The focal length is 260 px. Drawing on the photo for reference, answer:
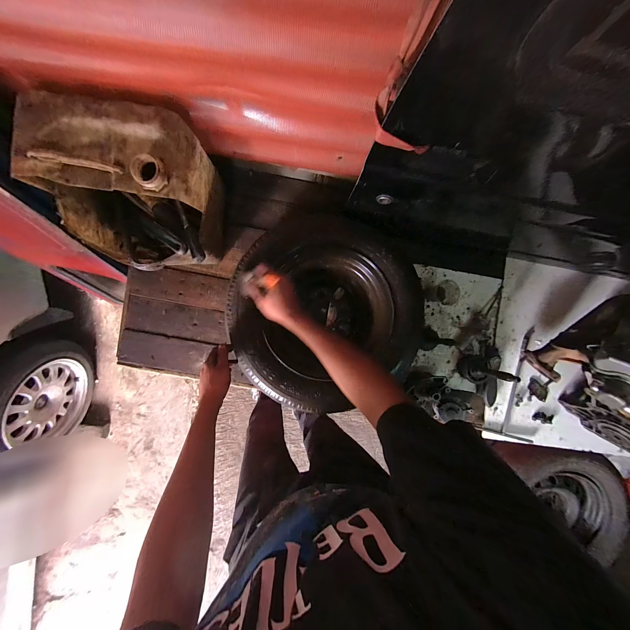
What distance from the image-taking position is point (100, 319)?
4.539 feet

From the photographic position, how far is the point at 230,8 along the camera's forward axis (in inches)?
12.65

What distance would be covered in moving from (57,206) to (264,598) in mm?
736

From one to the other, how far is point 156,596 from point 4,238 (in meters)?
0.939

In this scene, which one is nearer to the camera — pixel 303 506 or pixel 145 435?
pixel 303 506

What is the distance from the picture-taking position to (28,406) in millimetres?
1076

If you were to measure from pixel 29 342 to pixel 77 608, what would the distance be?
4.829ft

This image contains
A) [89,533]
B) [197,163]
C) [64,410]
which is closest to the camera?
[197,163]

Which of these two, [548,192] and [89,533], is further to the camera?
[89,533]

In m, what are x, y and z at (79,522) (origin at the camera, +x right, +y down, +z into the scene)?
(-1.189, 1.047, 1.333)

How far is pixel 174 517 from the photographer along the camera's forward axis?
1.272 ft

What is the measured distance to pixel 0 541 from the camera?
41.04 inches

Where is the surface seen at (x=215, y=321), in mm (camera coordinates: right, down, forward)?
(-288, 18, 766)

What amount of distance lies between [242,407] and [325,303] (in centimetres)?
90.0

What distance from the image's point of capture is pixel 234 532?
21.91 inches

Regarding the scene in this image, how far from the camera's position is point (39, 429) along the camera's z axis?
3.720ft

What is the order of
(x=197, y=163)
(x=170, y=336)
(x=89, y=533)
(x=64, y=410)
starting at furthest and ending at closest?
(x=89, y=533) → (x=64, y=410) → (x=170, y=336) → (x=197, y=163)

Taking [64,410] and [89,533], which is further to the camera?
[89,533]

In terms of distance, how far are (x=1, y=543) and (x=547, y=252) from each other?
7.373 feet

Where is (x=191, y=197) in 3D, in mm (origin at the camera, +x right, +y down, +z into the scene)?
(-242, -231, 520)

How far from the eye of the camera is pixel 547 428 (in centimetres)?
80.6

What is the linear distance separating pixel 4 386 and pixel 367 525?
54.53 inches

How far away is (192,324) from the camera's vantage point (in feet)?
2.491
